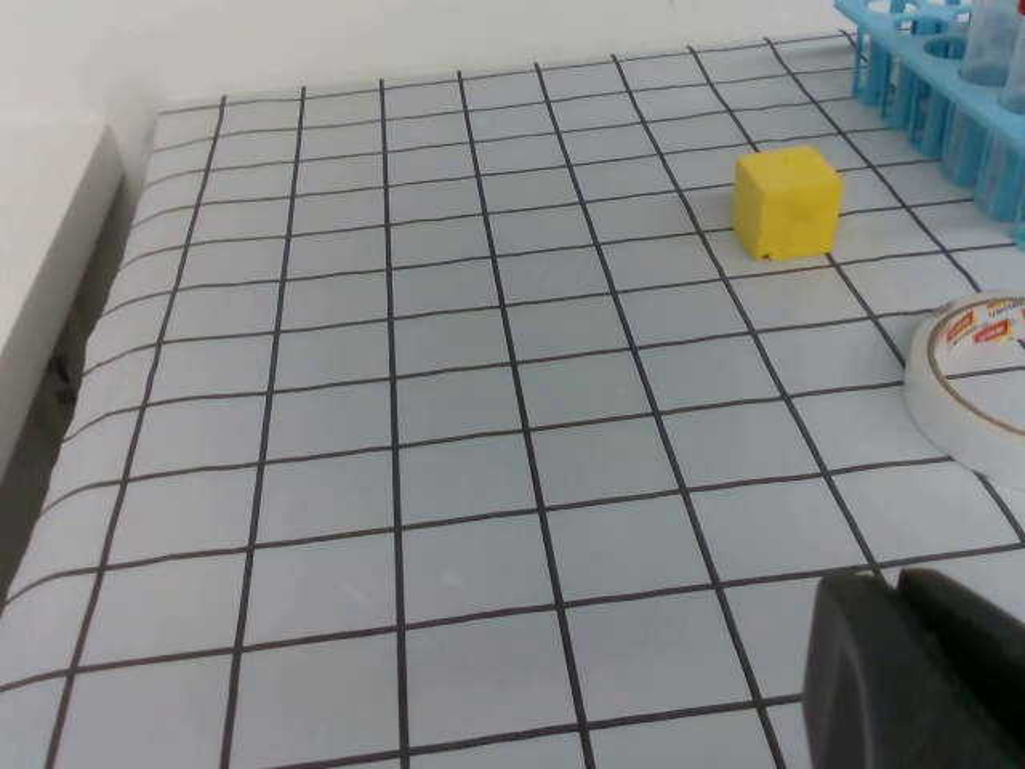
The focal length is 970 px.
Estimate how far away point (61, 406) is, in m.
0.54
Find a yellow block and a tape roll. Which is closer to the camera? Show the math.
Yellow block: pixel (788, 193), depth: about 44.4 cm
Tape roll: pixel (984, 439), depth: about 34.6 cm
Comparison: 34.6 < 44.4
Answer: tape roll
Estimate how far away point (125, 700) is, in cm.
30.1
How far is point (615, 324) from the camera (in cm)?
43.9
